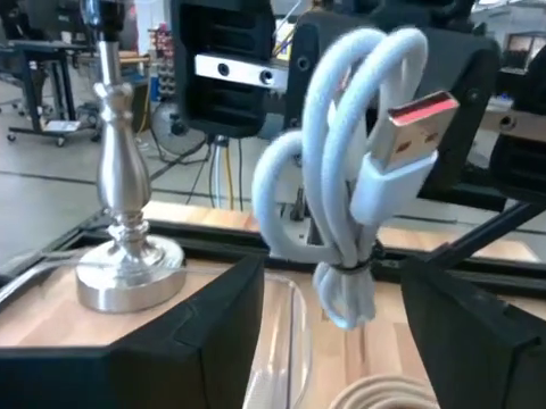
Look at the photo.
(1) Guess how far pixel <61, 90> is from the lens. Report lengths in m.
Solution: Pixel <61, 90> sits about 4.625 m away.
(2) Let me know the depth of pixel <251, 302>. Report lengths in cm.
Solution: About 9.0 cm.
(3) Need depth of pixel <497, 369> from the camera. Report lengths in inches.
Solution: Depth: 2.4 in.
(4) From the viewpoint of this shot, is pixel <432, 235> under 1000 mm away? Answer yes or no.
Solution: yes
